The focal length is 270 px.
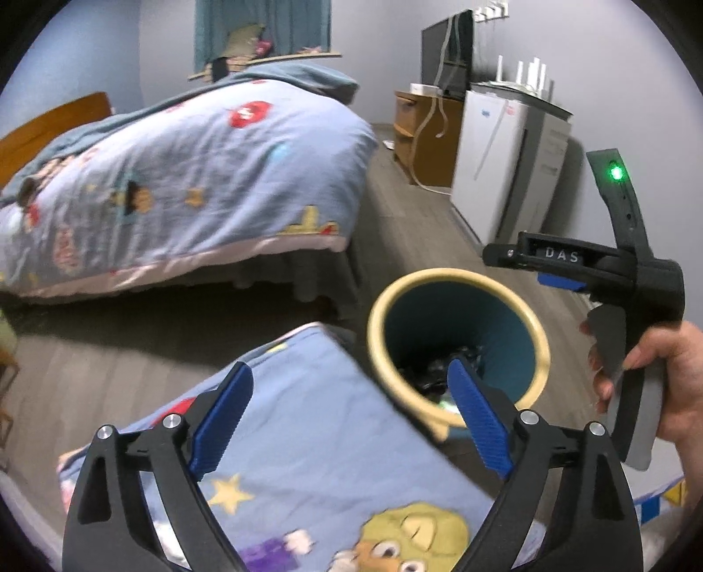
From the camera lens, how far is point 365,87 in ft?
7.285

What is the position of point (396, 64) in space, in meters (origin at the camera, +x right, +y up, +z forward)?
(0.460, 2.299, 2.010)

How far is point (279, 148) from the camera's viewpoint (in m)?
0.344

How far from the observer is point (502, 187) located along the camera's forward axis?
0.710m

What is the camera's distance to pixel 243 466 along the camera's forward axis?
233 mm

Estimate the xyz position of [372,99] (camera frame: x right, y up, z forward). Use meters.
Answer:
(0.221, 2.001, 2.321)

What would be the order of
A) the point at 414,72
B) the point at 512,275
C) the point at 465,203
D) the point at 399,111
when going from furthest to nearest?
1. the point at 414,72
2. the point at 399,111
3. the point at 465,203
4. the point at 512,275

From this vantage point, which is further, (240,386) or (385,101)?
(385,101)

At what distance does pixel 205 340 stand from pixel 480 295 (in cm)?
64.4

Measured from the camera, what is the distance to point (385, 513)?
0.201 m

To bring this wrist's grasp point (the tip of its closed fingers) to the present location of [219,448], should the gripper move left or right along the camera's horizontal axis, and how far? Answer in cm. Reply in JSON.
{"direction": "left", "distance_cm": 4.3}

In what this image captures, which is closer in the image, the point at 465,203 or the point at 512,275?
the point at 512,275

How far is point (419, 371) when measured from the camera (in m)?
0.490

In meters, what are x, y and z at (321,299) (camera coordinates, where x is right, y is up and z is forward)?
(-0.081, -0.024, 0.734)

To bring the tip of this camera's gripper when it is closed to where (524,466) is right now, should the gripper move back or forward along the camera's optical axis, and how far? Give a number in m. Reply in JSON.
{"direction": "back", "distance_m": 0.083}

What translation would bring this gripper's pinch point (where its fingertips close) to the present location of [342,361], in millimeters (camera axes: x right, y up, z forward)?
(-11, -54, 202)

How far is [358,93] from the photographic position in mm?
2277

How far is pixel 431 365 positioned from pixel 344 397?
0.252 meters

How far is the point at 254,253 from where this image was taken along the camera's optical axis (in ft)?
1.267

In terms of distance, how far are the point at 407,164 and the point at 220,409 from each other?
1.498 metres

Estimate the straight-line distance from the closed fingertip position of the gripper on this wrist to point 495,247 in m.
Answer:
0.144

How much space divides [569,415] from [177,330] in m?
1.066

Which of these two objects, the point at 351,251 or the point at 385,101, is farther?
the point at 385,101

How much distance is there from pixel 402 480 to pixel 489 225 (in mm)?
837

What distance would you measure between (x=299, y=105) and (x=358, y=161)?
0.162 metres

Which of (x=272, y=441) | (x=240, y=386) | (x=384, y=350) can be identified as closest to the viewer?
(x=240, y=386)

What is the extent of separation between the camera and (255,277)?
0.545 meters
